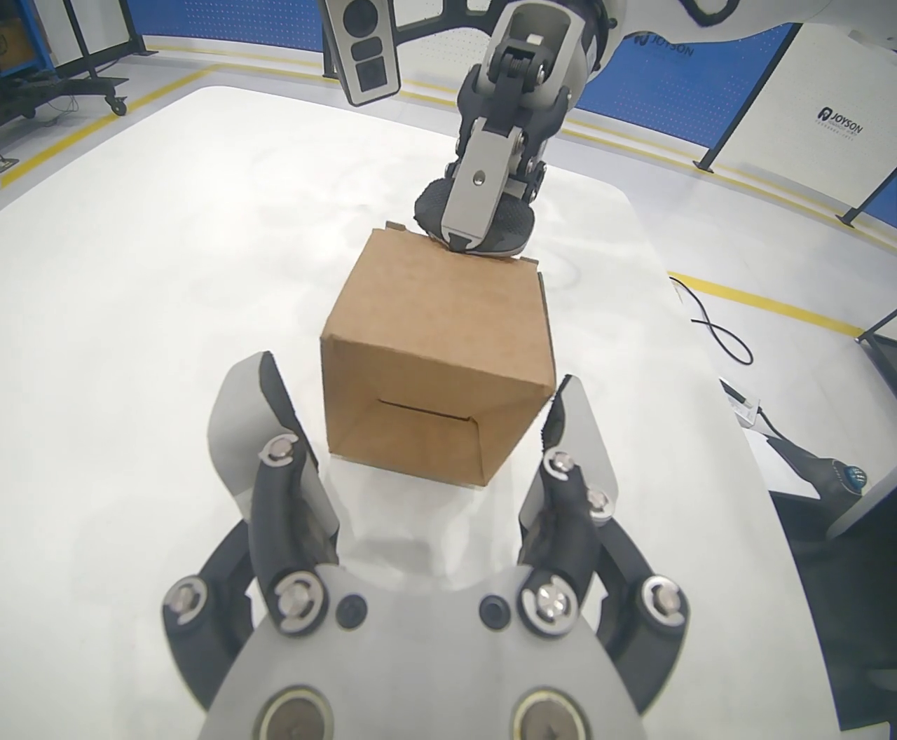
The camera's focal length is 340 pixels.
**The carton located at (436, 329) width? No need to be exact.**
8 cm

